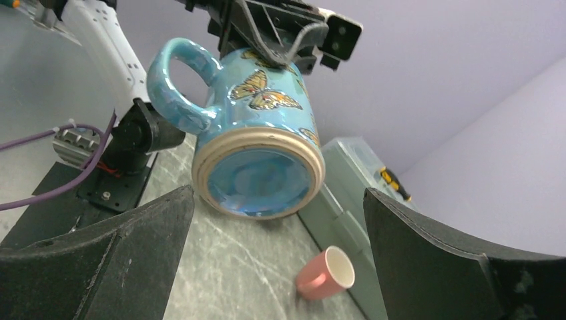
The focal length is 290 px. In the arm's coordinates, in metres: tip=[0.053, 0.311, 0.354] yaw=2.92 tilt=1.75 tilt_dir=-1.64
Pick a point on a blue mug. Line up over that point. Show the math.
Blue mug: pixel (258, 163)
Spot straight below the gripper: below the picture
Error right in the picture ~ -0.007 m
Error up in the picture ~ 0.031 m
Picture right, in the arm's axes = (cos(yaw), sin(yaw)) = (cos(2.92), sin(2.92)) = (-0.976, 0.220)
Picture up, in the arm's axes = (-sin(yaw), cos(yaw)) = (-0.220, -0.976)
Move = error right * picture right + error up * picture up = -0.007 * (-0.976, 0.220) + 0.031 * (-0.220, -0.976) = (0.000, -0.032) m
Goal = tip + move = (0.053, 0.311) + (0.000, -0.032) = (0.053, 0.279) m
Distance to move = sqrt(0.000**2 + (-0.032)**2) = 0.032 m
Lined up before the move (within 0.02 m)? 0.032 >= 0.02, so no
